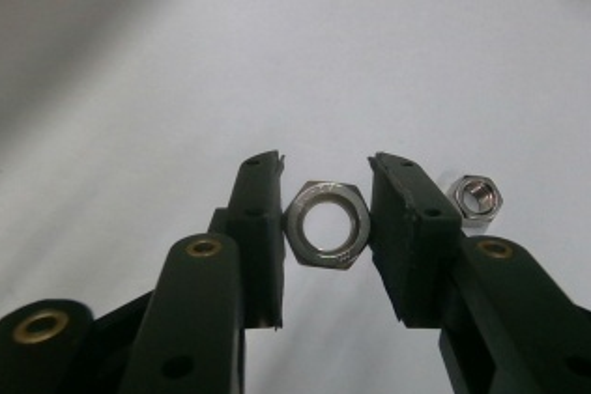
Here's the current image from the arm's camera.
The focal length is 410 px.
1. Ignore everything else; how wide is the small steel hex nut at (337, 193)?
About 1.9cm
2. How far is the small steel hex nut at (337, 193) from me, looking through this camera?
About 9.1cm
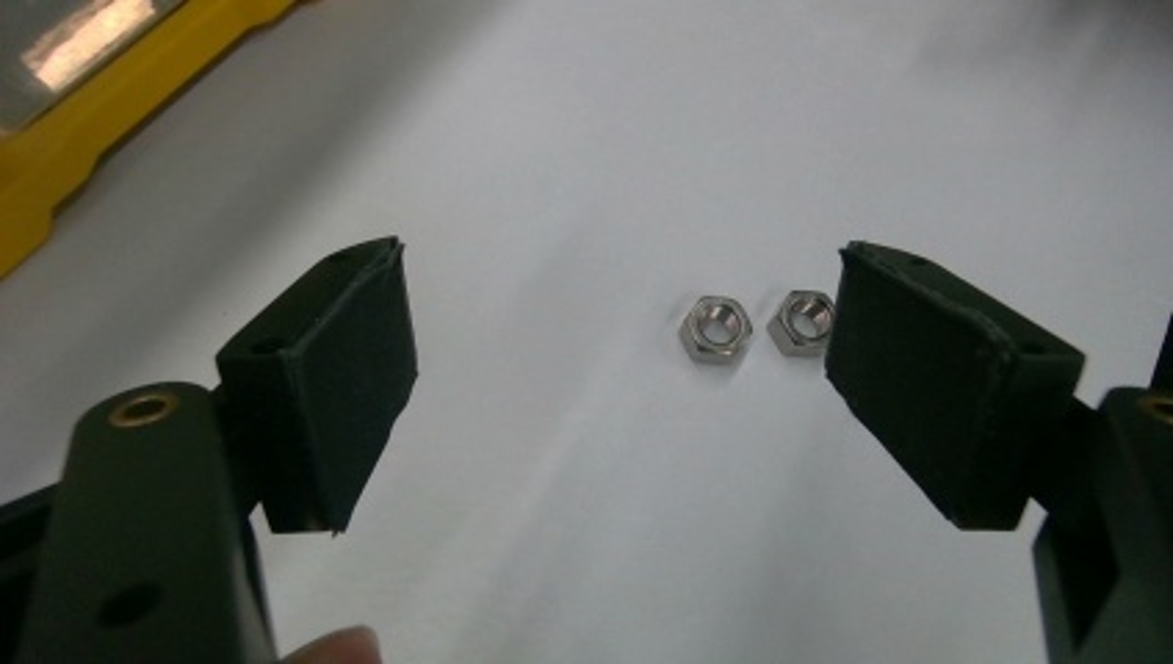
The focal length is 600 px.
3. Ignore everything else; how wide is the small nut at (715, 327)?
About 2.4cm
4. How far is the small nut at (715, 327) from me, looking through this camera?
About 21.1cm
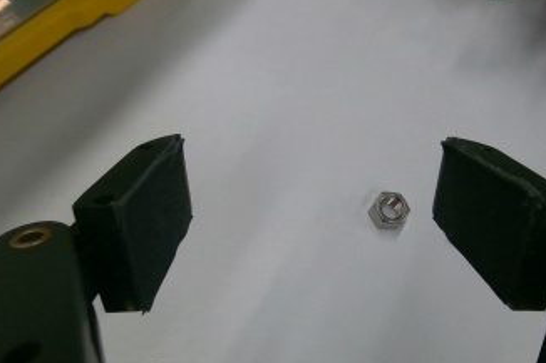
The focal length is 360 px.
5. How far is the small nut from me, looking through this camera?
About 23.0cm
